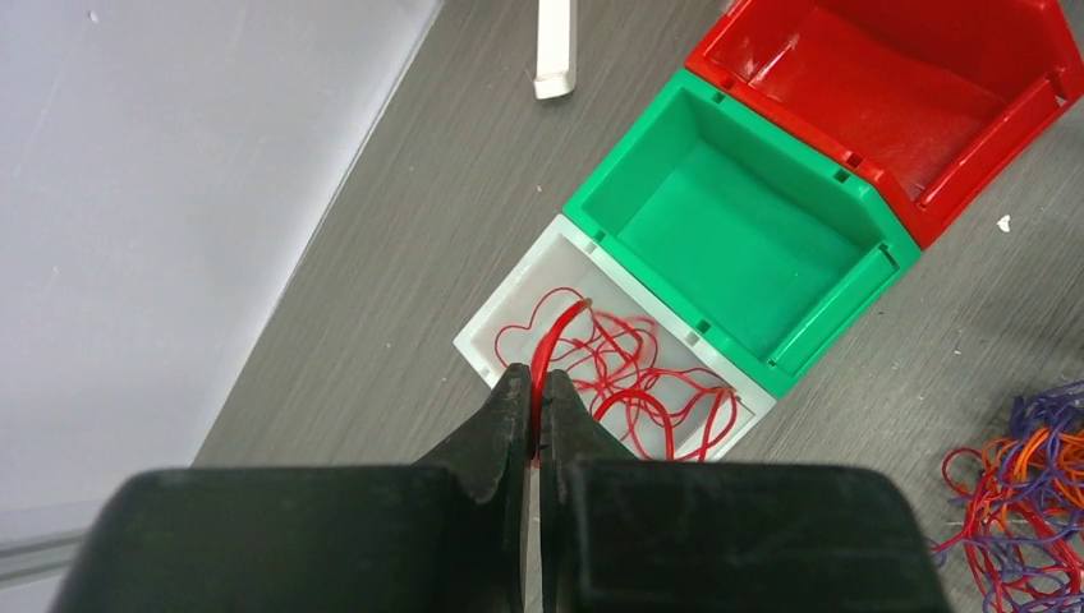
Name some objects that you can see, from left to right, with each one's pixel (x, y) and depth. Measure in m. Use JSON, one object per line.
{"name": "white plastic bar", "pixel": [556, 37], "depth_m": 0.466}
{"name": "tangled colorful string pile", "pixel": [616, 364], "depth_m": 0.414}
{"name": "green plastic bin", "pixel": [762, 243], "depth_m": 0.388}
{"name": "red plastic bin", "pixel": [927, 101], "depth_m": 0.356}
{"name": "tangled colorful string pile", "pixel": [1024, 520], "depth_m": 0.293}

